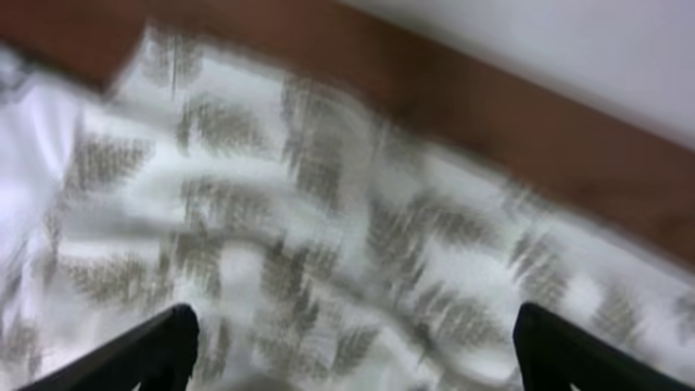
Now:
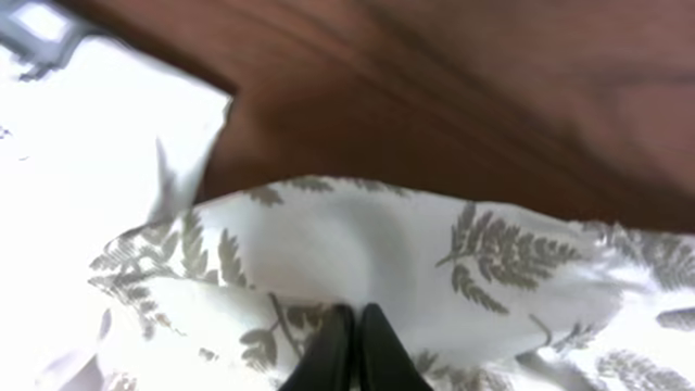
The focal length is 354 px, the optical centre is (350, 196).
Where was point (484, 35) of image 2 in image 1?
[310, 82]
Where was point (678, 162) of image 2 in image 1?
[438, 154]
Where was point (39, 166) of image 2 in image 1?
out of view
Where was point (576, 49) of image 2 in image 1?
[367, 90]
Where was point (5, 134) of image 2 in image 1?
out of view
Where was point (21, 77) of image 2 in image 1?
out of view
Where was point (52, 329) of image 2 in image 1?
out of view
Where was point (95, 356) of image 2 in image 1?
out of view
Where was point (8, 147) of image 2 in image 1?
out of view
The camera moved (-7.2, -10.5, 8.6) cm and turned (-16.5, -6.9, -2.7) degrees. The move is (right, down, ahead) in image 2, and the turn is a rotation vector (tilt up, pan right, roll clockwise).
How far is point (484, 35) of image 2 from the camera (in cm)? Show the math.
In image 1: (310, 82)
Lens distortion: small
Corrected for the turn = (310, 82) rotated by (16.5, 6.9, 2.7) degrees = (359, -46)
Shift in x = 359 − 484 = -125 px
Pixels from centre = 359 − 350 = 9 px
Depth = (focal length × move right − pixels from centre × move ahead) / shift = (354 × (-7.2) − 9 × 8.6) / (-125) = (-2548.8 − 77.4) / (-125) = -2626.2 / (-125) = 21.0 cm
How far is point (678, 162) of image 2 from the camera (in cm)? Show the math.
In image 1: (438, 154)
Lens distortion: small
Corrected for the turn = (438, 154) rotated by (16.5, 6.9, 2.7) degrees = (499, 46)
Shift in x = 499 − 678 = -179 px
Pixels from centre = 499 − 350 = 149 px
Depth = (focal length × move right − pixels from centre × move ahead) / shift = (354 × (-7.2) − 149 × 8.6) / (-179) = (-2548.8 − 1281.4) / (-179) = -3830.2 / (-179) = 21.4 cm
